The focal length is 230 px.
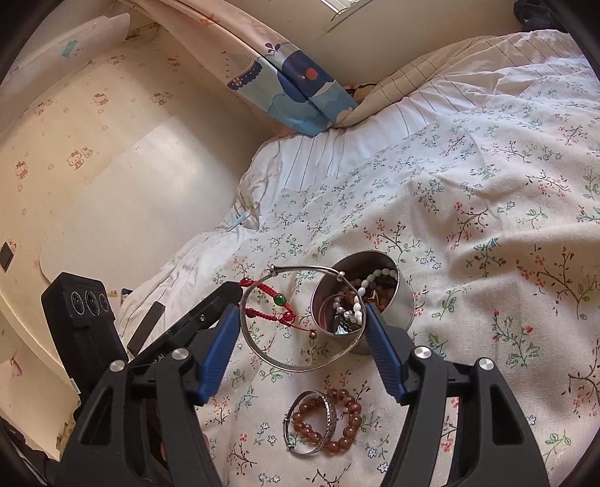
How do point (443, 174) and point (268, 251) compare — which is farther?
point (268, 251)

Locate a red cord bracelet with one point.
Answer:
[279,300]

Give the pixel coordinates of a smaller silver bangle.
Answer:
[315, 446]

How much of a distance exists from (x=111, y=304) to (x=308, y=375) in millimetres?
772

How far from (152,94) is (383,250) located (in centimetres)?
128.9

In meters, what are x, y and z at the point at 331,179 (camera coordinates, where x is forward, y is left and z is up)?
(0.609, -0.082, 0.197)

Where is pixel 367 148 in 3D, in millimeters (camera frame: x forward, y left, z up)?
(577, -183, 285)

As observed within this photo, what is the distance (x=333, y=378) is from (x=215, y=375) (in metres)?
0.17

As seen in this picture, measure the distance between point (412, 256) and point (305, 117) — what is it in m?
0.82

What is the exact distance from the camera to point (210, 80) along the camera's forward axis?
3.218 ft

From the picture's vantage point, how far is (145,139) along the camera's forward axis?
762 mm

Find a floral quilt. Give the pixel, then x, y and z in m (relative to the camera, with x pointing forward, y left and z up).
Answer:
[488,194], at (0.171, -0.188, 0.057)

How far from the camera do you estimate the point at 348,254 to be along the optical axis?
0.32m

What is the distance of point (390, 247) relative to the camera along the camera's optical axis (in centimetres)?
27.4

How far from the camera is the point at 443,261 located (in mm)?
209

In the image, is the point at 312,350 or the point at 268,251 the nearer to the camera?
the point at 312,350

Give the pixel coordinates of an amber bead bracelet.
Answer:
[345,423]

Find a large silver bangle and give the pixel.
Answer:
(292, 359)

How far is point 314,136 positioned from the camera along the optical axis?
84.3 cm

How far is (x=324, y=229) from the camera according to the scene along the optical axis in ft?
1.38

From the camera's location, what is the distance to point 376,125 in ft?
2.05

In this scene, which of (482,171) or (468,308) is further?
(482,171)

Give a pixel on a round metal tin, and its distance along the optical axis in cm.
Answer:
[397,300], 18.0 cm
